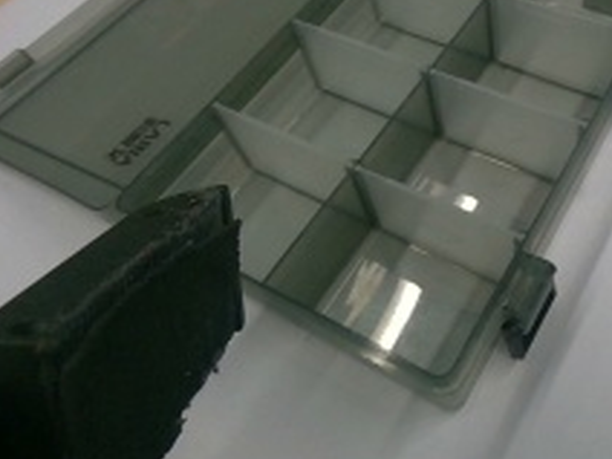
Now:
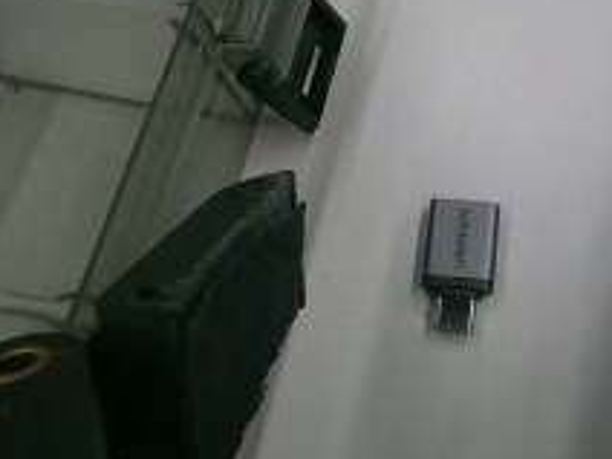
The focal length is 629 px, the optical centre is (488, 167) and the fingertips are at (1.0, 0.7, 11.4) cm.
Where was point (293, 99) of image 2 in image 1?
out of view
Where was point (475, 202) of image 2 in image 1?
out of view
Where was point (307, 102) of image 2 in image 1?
out of view
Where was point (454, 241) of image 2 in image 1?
out of view
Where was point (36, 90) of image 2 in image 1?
[511, 71]
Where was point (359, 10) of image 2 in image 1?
out of view
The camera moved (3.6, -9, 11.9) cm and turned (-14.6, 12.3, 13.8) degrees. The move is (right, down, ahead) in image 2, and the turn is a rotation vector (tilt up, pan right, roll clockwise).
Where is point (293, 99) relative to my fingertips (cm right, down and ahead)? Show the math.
In image 1: out of view, so can't triangulate
Depth by eye ≈ 12.6 cm
Right of the camera = (x - centre x) × depth / focal length = (293 - 488) × 12.6 / 629 = -3.9 cm
Down from the camera = (y - centre y) × depth / focal length = (99 - 167) × 12.6 / 629 = -1.4 cm
From the fingertips = (right, down, depth) - fingertips = (-3.9, -1.4, 12.6) - (1.0, 0.7, 11.4) = (-4.9, -2.1, 1.2) cm
Would the fingertips close on that exact spot? no
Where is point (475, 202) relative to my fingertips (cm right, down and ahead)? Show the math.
In image 1: out of view, so can't triangulate
Depth by eye ≈ 13.0 cm
Right of the camera = (x - centre x) × depth / focal length = (475 - 488) × 13.0 / 629 = -0.3 cm
Down from the camera = (y - centre y) × depth / focal length = (202 - 167) × 13.0 / 629 = 0.7 cm
From the fingertips = (right, down, depth) - fingertips = (-0.3, 0.7, 13.0) - (1.0, 0.7, 11.4) = (-1.3, 0.0, 1.6) cm
Would the fingertips close on that exact spot? no
